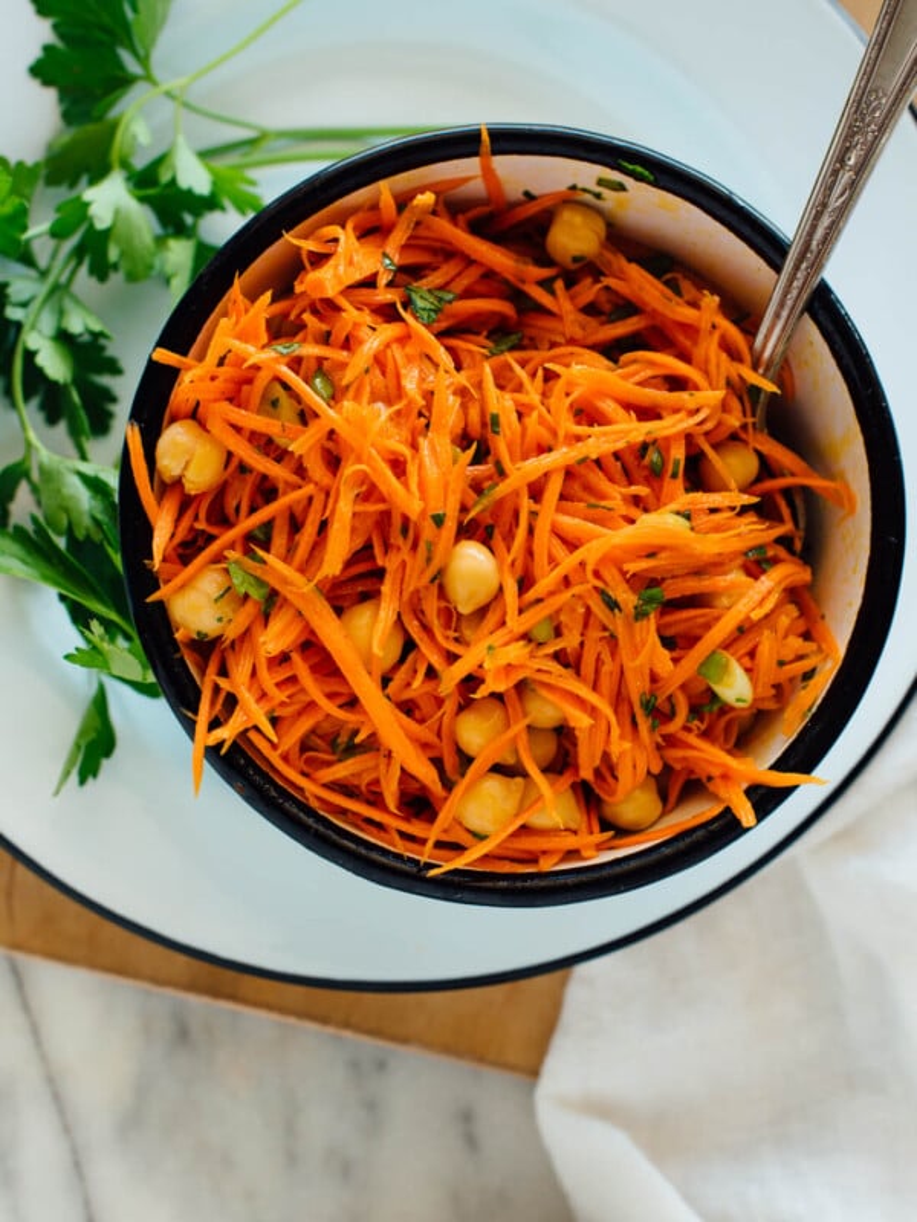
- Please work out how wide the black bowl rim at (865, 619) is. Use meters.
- 0.123 m wide.
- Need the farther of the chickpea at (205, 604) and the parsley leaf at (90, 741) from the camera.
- That would be the parsley leaf.
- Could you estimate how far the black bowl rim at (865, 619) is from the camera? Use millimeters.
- Looks like 310 mm.
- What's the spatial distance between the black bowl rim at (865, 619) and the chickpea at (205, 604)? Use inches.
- Estimated: 4.1 in.
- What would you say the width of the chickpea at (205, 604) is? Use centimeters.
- I'd estimate 1.1 cm.
